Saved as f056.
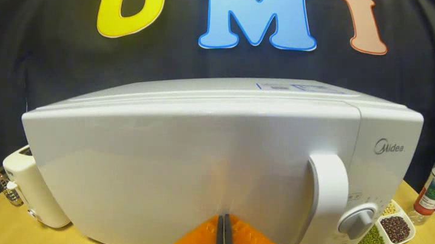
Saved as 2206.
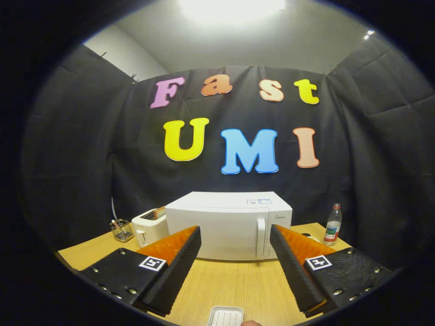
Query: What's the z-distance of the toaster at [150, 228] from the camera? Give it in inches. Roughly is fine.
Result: ~17 inches
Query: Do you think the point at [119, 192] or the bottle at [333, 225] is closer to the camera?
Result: the bottle at [333, 225]
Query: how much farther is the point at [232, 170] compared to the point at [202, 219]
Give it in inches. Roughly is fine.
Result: ~18 inches
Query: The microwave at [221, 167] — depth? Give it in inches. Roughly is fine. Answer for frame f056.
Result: ~5 inches
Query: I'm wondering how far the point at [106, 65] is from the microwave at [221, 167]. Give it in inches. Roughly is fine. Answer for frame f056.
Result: ~25 inches
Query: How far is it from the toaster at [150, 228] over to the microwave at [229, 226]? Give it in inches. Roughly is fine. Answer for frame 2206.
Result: ~11 inches
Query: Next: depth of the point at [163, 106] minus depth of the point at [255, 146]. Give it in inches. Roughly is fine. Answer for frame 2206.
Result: ~5 inches
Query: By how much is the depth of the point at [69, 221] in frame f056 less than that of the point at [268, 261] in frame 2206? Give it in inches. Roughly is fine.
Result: 4 inches
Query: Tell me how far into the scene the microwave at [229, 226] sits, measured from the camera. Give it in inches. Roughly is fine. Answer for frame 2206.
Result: ~15 inches
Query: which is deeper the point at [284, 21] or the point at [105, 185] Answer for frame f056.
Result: the point at [284, 21]
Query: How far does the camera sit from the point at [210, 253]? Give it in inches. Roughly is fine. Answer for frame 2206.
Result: ~16 inches
